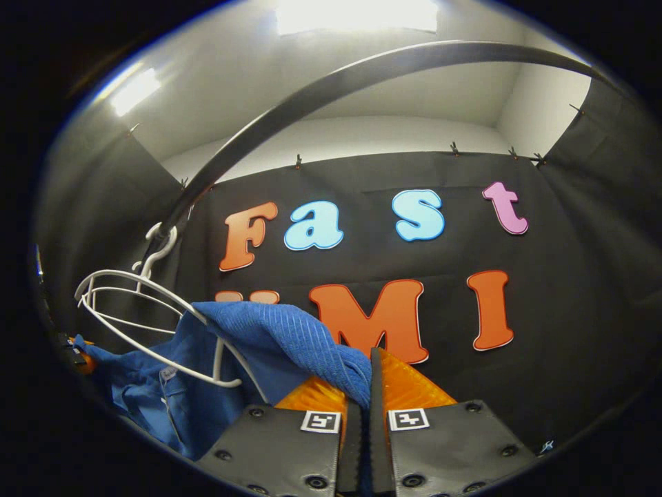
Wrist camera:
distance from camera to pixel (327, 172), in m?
1.028 meters
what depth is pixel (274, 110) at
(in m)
0.109 meters
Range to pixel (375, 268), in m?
0.758 meters
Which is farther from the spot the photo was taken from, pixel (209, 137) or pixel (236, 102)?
Pixel (209, 137)
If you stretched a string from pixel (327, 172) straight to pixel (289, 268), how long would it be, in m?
0.555 meters
